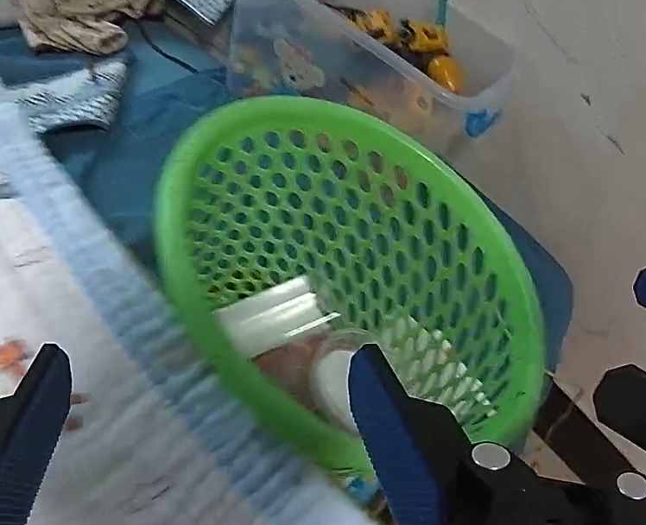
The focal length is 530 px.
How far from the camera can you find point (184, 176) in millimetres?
278

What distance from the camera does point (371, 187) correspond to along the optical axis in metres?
0.436

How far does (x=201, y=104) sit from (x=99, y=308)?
0.665 m

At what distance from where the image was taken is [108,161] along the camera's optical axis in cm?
68.2

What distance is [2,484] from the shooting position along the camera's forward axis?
0.068 meters

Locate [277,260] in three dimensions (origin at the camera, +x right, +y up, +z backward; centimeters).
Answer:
(-4.2, 0.2, -49.1)

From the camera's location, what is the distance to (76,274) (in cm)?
24.0

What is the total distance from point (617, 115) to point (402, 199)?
587mm

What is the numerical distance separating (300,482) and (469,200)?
26.5 cm

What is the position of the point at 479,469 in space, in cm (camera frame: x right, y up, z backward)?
(2.7, -3.4, -8.1)

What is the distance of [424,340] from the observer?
17.55 inches

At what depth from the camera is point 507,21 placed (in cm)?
81.1

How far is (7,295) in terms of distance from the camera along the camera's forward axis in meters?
0.218

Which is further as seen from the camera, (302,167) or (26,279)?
(302,167)

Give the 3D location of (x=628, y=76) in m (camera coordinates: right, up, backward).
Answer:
(0.518, 0.281, -0.732)

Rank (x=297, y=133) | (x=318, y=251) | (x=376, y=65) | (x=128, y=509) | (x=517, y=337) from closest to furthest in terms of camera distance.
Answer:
(x=128, y=509)
(x=517, y=337)
(x=297, y=133)
(x=318, y=251)
(x=376, y=65)

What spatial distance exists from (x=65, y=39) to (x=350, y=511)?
88.1cm

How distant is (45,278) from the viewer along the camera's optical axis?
23.1 cm

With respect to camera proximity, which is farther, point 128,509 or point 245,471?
point 245,471

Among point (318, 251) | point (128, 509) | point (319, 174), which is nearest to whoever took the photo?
point (128, 509)

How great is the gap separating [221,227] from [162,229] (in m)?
0.165

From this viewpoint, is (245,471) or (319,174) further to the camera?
(319,174)

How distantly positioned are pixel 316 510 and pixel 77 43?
0.862 meters
